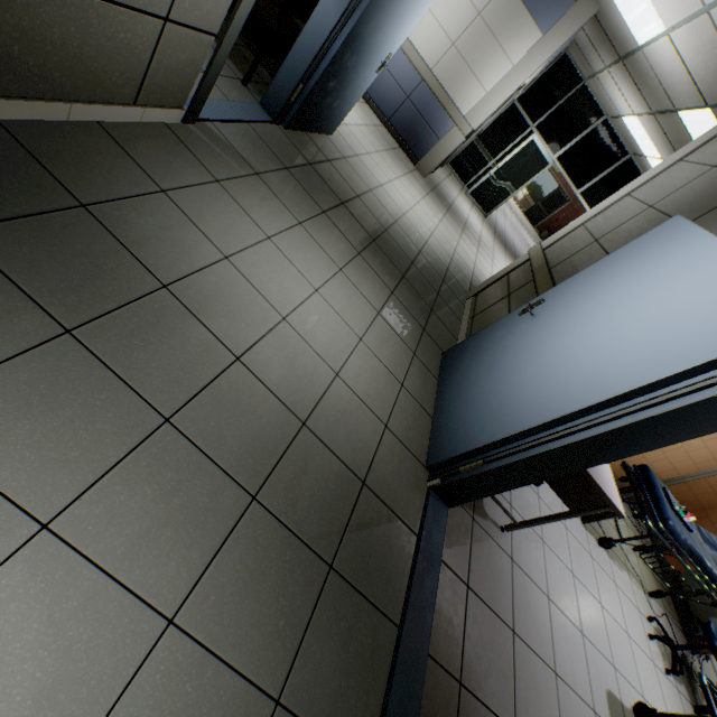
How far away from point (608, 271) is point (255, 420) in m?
2.62

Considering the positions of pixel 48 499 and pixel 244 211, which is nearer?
pixel 48 499

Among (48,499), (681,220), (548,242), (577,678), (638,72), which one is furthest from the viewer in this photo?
(638,72)

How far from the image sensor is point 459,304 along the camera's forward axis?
488cm

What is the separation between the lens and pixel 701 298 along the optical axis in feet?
6.07

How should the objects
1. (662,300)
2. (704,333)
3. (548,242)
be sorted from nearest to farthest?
(704,333), (662,300), (548,242)

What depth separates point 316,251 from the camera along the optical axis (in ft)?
9.70

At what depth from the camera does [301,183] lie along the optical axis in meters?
3.36

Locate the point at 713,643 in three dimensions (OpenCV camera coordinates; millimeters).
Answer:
(3510, 2822, 3549)

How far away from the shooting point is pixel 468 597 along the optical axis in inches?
88.0

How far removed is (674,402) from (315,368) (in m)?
1.85

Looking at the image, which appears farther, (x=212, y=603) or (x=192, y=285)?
(x=192, y=285)

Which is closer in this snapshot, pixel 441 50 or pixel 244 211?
pixel 244 211

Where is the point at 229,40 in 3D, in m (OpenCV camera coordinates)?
(-0.80, -1.97, 2.22)

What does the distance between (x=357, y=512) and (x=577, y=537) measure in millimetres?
3218

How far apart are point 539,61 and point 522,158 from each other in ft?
11.4

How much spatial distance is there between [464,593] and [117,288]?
2562 mm

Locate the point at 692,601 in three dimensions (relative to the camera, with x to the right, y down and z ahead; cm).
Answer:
(448, 325, 480)

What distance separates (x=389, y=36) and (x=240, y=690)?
4897mm

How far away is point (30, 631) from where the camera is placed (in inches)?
38.5

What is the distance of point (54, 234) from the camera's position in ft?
5.04

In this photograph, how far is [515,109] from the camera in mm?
8711

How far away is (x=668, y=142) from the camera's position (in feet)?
19.9
